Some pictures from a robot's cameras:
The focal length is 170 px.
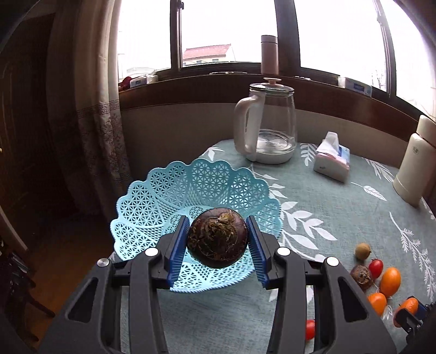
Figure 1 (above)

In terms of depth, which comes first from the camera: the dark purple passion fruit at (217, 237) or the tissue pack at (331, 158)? the dark purple passion fruit
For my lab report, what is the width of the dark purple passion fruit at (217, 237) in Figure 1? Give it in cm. approx. 3.8 cm
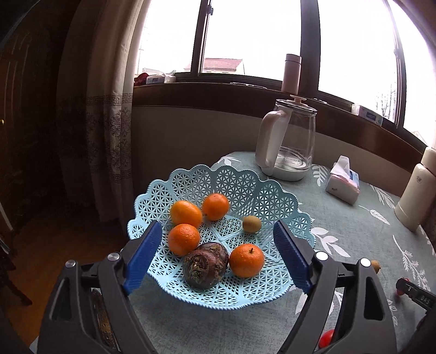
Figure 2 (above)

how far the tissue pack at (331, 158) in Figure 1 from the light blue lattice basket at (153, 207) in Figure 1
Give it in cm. approx. 38.8 cm
